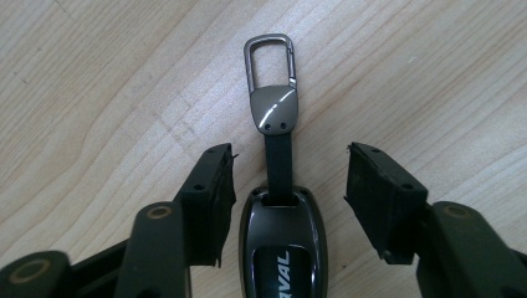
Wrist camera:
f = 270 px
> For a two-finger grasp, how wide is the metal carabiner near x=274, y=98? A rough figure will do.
0.02 metres
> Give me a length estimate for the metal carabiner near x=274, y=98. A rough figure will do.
0.04 metres
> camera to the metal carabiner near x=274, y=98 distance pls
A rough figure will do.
0.11 metres
